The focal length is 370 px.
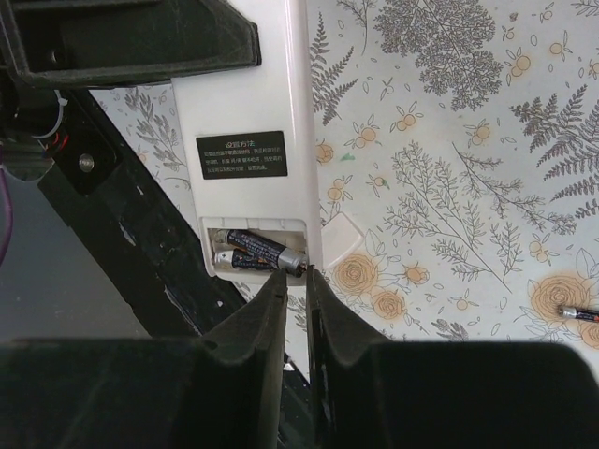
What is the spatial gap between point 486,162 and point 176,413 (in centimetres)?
32.6

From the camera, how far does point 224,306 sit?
1.272ft

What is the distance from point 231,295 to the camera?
384 mm

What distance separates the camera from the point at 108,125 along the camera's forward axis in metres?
0.396

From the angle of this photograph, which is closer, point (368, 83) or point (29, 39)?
point (29, 39)

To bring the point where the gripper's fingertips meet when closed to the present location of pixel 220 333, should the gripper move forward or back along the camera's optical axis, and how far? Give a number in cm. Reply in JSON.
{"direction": "back", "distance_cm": 6.7}

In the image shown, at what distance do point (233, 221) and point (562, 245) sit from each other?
28.4 cm

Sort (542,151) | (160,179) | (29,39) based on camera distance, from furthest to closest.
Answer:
1. (160,179)
2. (542,151)
3. (29,39)

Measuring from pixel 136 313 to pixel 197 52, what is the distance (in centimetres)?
36.3

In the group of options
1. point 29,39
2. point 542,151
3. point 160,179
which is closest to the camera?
point 29,39

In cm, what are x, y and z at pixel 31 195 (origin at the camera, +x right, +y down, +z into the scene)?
(-32.0, -3.9, 43.3)

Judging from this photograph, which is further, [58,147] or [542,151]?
[58,147]

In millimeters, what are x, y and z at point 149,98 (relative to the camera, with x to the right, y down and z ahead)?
(-155, -134, 377)

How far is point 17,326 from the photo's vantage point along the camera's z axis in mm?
464

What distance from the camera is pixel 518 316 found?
0.314 meters

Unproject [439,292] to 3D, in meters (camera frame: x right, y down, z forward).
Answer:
(0.125, 0.057, 0.329)

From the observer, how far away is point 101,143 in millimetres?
392

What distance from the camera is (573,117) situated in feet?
0.939

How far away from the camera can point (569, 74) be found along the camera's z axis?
0.283 m

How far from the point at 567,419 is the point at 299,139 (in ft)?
0.380

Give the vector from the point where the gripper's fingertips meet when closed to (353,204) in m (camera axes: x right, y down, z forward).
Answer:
(0.050, -0.041, 0.189)

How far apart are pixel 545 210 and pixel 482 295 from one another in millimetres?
87

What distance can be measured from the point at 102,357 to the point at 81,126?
44.0cm

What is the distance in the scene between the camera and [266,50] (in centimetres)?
12.4

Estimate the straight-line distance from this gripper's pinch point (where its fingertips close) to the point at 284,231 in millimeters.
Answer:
19

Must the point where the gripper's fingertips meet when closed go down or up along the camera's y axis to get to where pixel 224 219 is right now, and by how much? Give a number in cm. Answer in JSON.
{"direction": "up", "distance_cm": 2.3}

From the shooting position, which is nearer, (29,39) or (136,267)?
(29,39)
